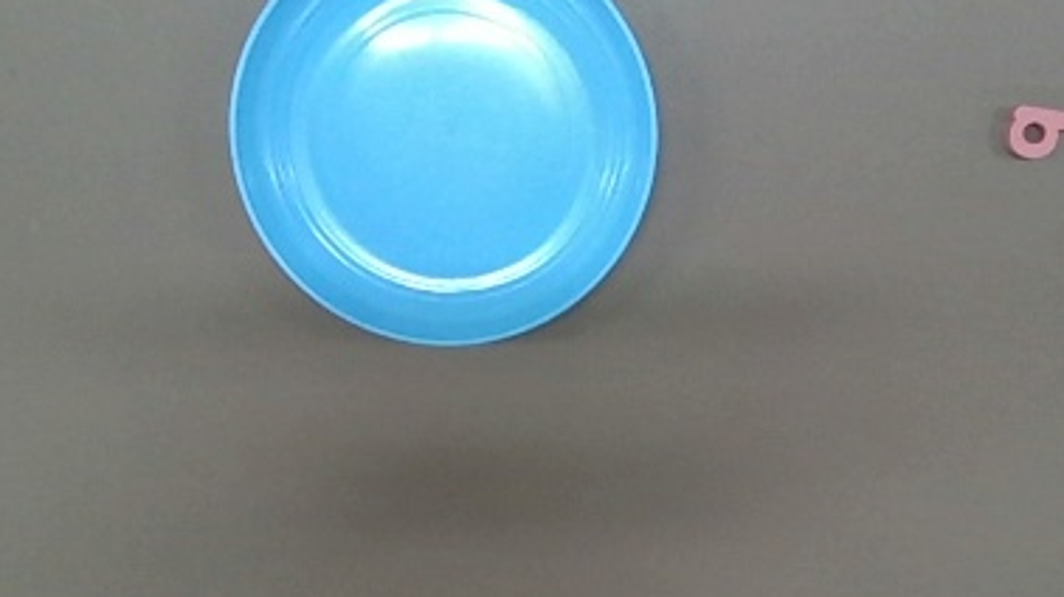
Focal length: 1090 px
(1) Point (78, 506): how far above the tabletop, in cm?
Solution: 0.0 centimeters
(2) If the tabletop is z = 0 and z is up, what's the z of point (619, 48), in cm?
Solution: 2.0 centimeters
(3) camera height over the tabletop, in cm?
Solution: 53.6 centimeters
